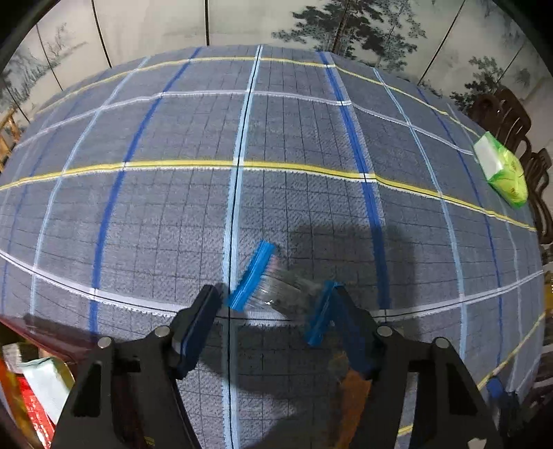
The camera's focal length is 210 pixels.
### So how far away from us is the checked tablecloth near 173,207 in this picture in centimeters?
about 13.8 centimeters

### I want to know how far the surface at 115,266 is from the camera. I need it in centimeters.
about 11.9 centimeters

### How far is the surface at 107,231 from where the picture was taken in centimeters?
about 12.6 centimeters

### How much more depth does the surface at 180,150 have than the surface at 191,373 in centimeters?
about 5.3 centimeters

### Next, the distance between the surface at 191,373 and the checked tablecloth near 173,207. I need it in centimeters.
about 11.2 centimeters

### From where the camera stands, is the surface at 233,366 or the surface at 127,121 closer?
the surface at 233,366

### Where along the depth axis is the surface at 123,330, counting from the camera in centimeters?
about 10.5 centimeters

